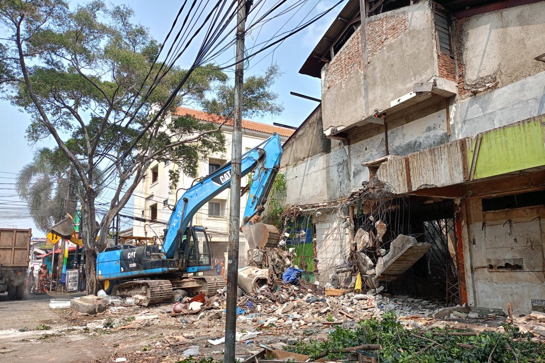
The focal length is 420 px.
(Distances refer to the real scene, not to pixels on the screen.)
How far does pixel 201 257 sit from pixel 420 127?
8263mm

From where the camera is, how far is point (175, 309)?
11.1 m

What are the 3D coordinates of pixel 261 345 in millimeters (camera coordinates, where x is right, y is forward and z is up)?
(-182, 6828, -2689)

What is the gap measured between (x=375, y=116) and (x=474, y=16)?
3634 mm

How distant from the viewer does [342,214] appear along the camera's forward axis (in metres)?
14.0

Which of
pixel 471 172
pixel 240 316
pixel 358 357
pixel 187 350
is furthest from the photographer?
pixel 240 316

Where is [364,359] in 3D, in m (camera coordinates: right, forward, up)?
(1.14, 5.18, -2.21)

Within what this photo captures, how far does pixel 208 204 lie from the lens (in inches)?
1158

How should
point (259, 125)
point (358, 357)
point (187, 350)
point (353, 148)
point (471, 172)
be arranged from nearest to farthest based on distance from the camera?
1. point (358, 357)
2. point (187, 350)
3. point (471, 172)
4. point (353, 148)
5. point (259, 125)

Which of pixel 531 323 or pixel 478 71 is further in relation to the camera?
pixel 478 71

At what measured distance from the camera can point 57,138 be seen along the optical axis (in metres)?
16.7

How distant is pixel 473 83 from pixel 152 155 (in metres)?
12.7

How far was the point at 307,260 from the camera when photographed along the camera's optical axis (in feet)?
51.0

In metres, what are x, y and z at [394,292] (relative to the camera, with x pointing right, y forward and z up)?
(4.12, 14.03, -3.74)

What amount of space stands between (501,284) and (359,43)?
830 centimetres

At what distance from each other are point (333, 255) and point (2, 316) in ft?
33.4

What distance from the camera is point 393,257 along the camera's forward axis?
36.7ft

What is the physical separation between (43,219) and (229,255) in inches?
1020

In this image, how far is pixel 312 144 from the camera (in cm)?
1630

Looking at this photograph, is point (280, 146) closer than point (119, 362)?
No

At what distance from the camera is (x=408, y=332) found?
6.09 metres

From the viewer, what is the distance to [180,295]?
13250 millimetres

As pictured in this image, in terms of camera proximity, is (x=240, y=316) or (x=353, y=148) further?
(x=353, y=148)
